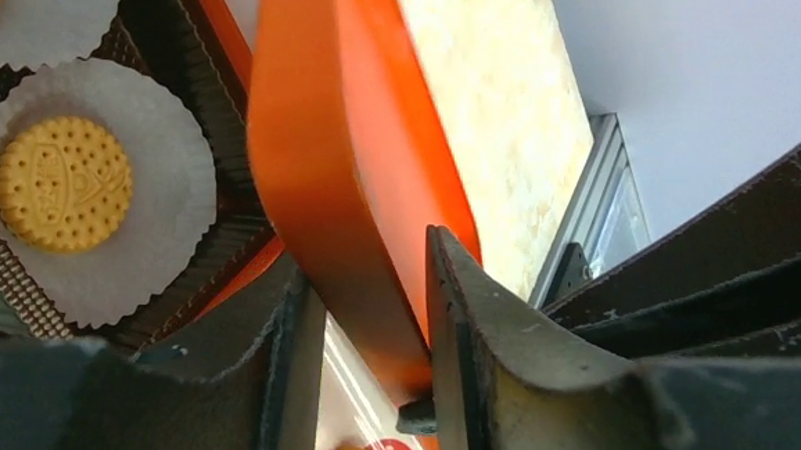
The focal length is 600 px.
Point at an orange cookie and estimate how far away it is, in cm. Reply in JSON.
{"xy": [61, 171], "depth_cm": 20.8}
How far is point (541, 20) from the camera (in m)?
0.584
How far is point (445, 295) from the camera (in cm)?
10.5
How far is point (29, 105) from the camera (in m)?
0.201
